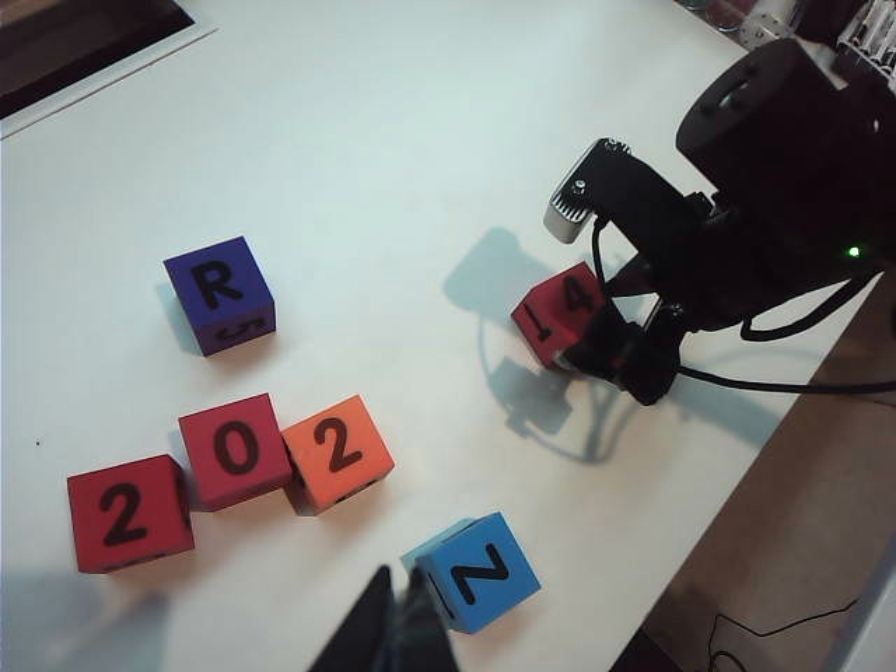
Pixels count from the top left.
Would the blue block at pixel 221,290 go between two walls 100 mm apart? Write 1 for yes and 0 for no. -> 1
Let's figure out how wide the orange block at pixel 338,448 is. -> about 50 mm
